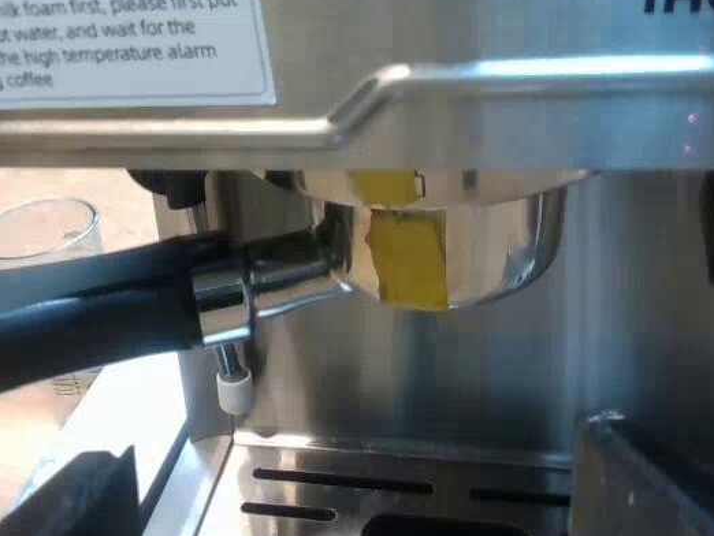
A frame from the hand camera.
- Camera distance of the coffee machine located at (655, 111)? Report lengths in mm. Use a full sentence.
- The camera sees the coffee machine located at (655, 111) at a depth of 116mm.
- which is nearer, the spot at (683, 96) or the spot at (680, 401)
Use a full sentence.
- Between the spot at (683, 96) and the spot at (680, 401), the lens is nearest to the spot at (683, 96).
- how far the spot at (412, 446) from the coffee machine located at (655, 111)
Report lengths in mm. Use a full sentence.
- The distance from the spot at (412, 446) to the coffee machine located at (655, 111) is 214mm.
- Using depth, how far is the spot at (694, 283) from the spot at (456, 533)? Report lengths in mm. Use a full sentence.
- The straight-line distance between the spot at (694, 283) and the spot at (456, 533) is 111mm.
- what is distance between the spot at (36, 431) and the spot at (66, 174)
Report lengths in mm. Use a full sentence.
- Between the spot at (36, 431) and the spot at (66, 174), the distance is 308mm.
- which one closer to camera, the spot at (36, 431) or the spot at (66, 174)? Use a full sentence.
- Comparing how far the spot at (36, 431) and the spot at (66, 174) are from the camera, the nearer is the spot at (36, 431).
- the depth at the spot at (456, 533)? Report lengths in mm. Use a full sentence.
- The picture puts the spot at (456, 533) at a depth of 278mm.
